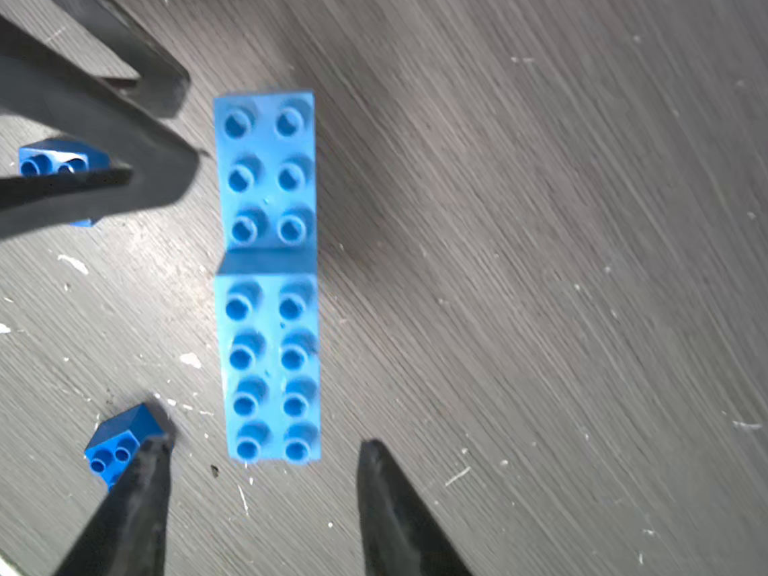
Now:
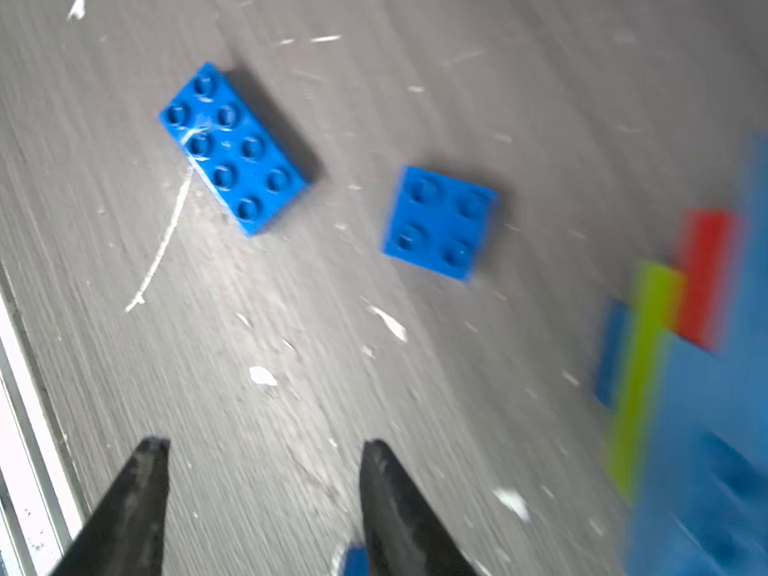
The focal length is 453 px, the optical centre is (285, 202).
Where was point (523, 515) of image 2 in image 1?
[198, 367]
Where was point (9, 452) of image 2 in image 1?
out of view
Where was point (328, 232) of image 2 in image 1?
hidden
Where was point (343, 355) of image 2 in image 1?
[50, 299]
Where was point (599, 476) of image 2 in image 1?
hidden
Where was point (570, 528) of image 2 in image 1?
hidden
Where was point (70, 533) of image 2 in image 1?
out of view
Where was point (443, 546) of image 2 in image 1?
on the gripper
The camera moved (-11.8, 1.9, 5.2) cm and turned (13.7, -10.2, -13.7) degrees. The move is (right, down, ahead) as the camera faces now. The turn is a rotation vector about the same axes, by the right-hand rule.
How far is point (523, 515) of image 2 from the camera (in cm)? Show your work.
Same point in image 1: (198, 367)
Lens distortion: small, but non-square pixels can throw off triangulation
Depth by eye ≈ 16.7 cm
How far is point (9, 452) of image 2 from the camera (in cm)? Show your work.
Same point in image 1: out of view, so can't triangulate
Depth by eye ≈ 24.2 cm
